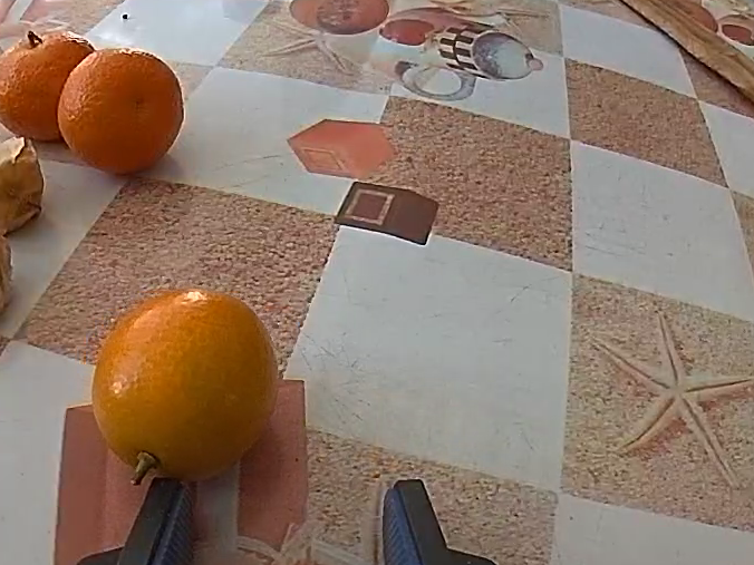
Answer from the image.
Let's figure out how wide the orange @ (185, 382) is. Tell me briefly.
Width-wise, the orange @ (185, 382) comes in at 33 mm.
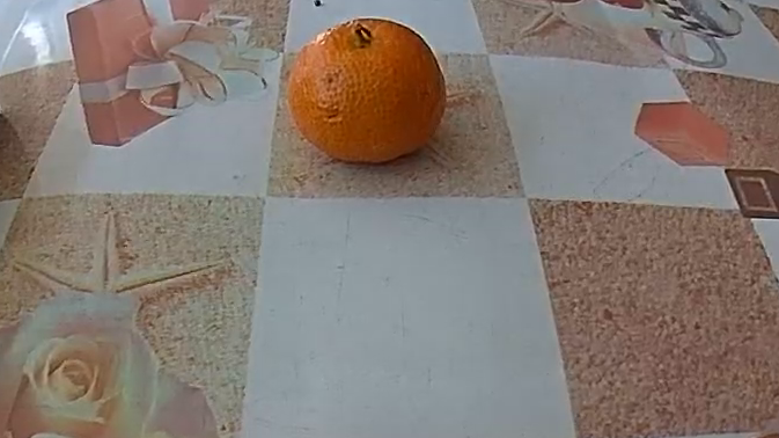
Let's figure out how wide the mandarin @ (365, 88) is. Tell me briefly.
Width-wise, the mandarin @ (365, 88) comes in at 38 mm.
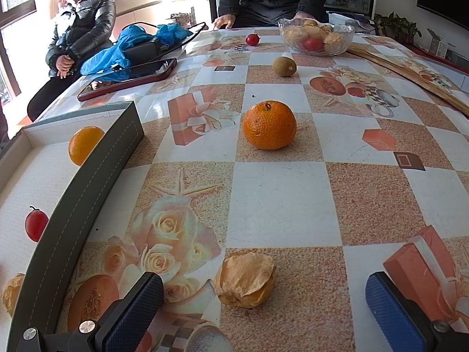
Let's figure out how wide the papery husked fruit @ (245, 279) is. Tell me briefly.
Width-wise, the papery husked fruit @ (245, 279) comes in at 24 mm.
